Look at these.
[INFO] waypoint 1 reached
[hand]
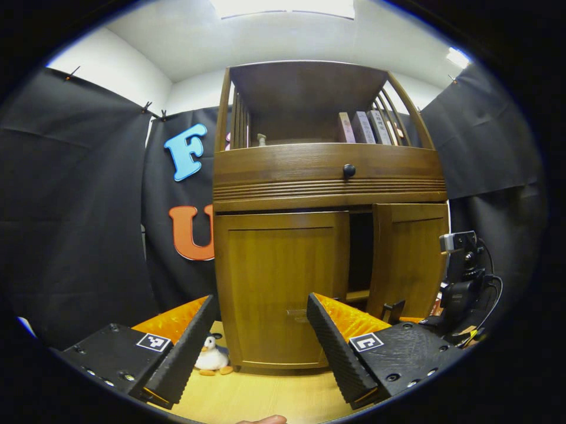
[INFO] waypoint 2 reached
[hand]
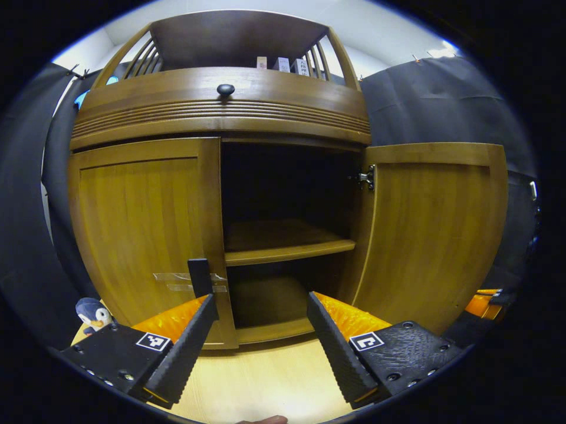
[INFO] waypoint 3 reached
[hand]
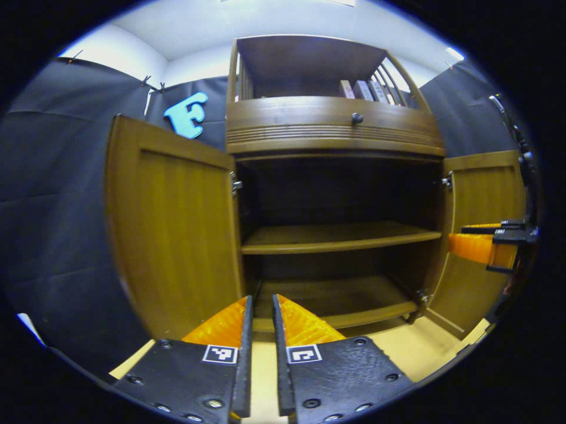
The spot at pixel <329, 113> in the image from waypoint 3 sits 33.8 centimetres from the camera.
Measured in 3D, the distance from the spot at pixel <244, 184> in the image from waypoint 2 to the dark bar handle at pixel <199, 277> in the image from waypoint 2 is 39.4 centimetres.
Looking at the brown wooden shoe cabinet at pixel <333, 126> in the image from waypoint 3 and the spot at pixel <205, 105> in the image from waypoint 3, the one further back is the spot at pixel <205, 105> in the image from waypoint 3.
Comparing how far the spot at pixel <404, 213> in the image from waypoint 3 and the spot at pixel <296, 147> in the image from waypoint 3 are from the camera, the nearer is the spot at pixel <296, 147> in the image from waypoint 3.
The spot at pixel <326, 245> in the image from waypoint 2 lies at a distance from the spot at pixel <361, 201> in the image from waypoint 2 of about 11.7 centimetres.
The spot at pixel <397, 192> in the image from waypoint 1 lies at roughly 34.3 centimetres from the camera.
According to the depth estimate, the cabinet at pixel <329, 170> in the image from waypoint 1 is 35.5 centimetres from the camera.
